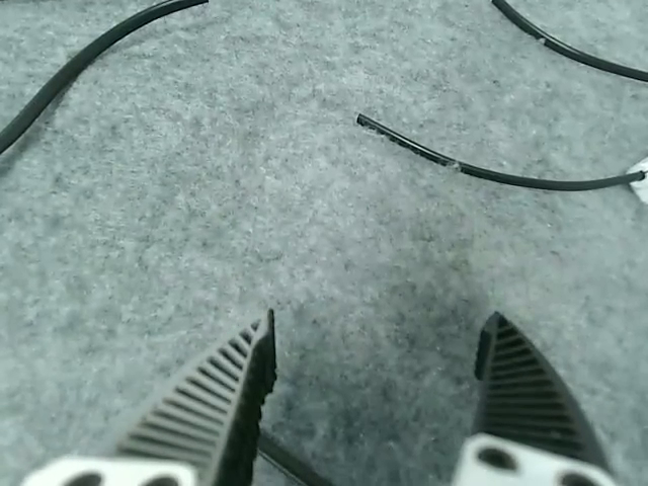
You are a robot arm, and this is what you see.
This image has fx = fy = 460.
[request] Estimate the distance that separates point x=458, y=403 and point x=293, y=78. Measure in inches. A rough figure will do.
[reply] approx. 6 inches
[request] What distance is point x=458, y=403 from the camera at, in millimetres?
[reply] approx. 163 millimetres
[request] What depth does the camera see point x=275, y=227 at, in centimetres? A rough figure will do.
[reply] approx. 18 centimetres
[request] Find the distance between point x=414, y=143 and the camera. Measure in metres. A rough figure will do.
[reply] approx. 0.20 metres
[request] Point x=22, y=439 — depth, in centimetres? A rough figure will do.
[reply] approx. 14 centimetres
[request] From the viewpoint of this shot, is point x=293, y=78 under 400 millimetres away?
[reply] yep
